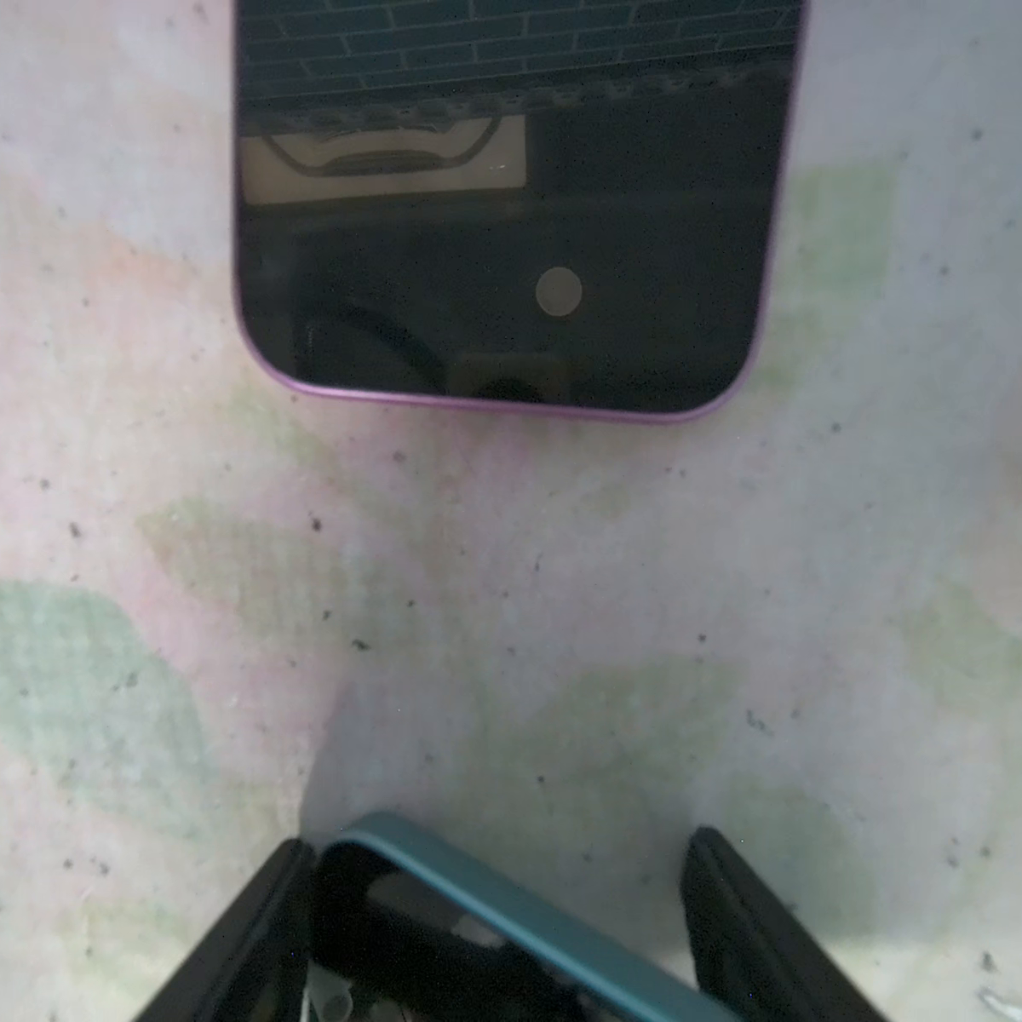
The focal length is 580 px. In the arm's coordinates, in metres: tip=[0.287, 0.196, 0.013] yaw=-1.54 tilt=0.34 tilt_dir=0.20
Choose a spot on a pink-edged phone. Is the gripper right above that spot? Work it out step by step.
Pink-edged phone: at (508, 168)
Where the gripper would land: (484, 862)
Gap right in the image ≈ 0.004 m
Gap up in the image ≈ 0.096 m
Image right, in the arm's axes = (cos(yaw), sin(yaw)) = (cos(-1.54), sin(-1.54)) = (0.031, -1.000)
Image up, in the arm's axes = (-sin(yaw), cos(yaw)) = (1.000, 0.031)
Move = gap right × image right + gap up × image up = 0.004 × (0.031, -1.000) + 0.096 × (1.000, 0.031) = (0.096, -0.001) m
Goal = tip + move = (0.287, 0.196) + (0.096, -0.001) = (0.383, 0.195) m
Distance to move = √(0.096² + (-0.001)²) = 0.096 m
Lined up (within 0.02 m)? 0.096 ≥ 0.02, so no
